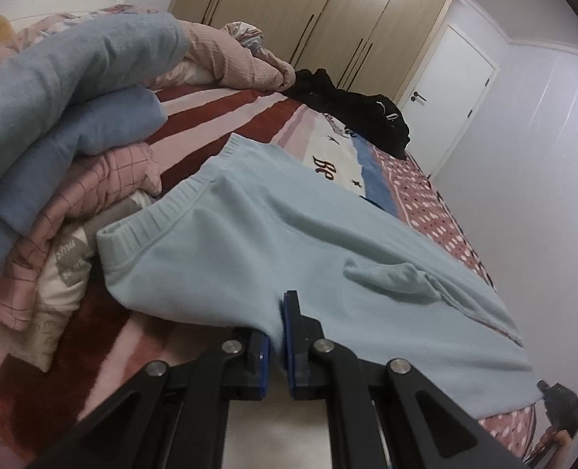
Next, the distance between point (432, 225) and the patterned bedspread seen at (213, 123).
Somewhere around 53.2 centimetres.
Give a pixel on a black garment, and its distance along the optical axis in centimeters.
(355, 111), 89.8 centimetres
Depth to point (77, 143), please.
Close to 9.7 centimetres.
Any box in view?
no
